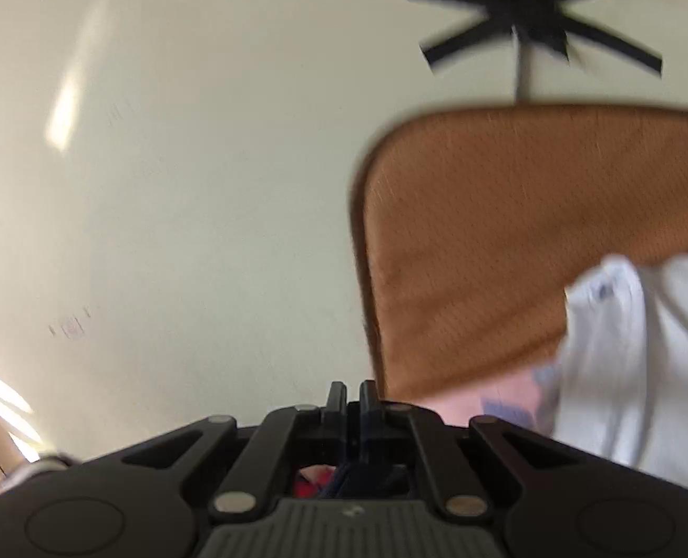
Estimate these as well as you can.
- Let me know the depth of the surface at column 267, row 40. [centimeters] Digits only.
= 24.1
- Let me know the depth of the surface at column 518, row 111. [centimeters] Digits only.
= 21.9
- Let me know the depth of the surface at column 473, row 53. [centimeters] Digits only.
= 22.3
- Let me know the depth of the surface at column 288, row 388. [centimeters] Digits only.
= 33.8
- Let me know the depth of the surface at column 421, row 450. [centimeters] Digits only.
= 7.2
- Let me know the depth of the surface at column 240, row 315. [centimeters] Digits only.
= 31.9
